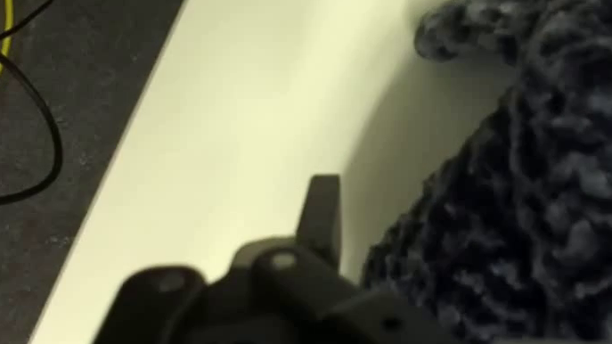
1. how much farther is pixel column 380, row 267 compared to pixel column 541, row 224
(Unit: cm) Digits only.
4.3
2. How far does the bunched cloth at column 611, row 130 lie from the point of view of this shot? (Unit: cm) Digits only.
12.1
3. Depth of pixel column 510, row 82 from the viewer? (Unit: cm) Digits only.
21.5
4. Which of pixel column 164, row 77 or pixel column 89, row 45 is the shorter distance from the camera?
pixel column 164, row 77
